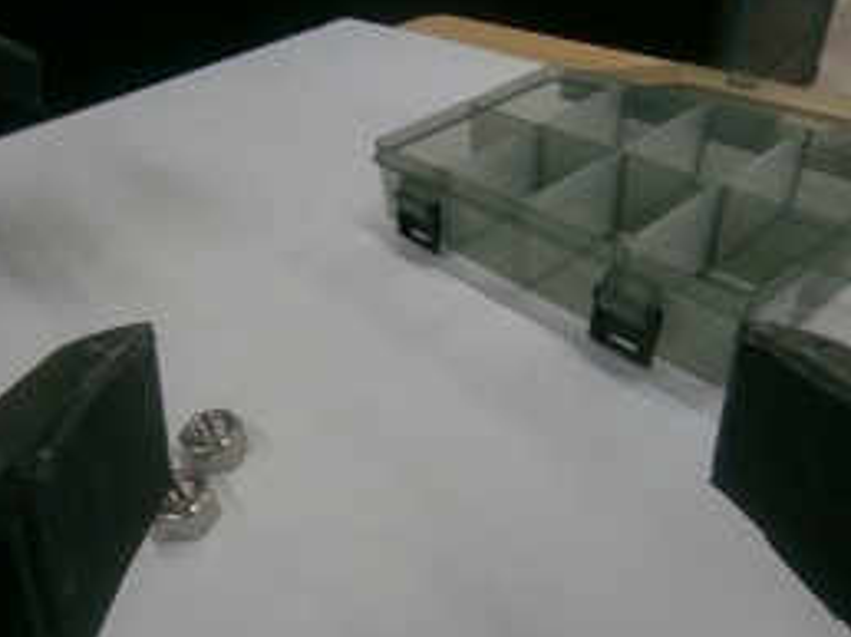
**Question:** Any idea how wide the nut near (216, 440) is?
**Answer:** 2.0 centimetres

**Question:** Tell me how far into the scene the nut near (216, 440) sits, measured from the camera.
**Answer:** 24.9 centimetres

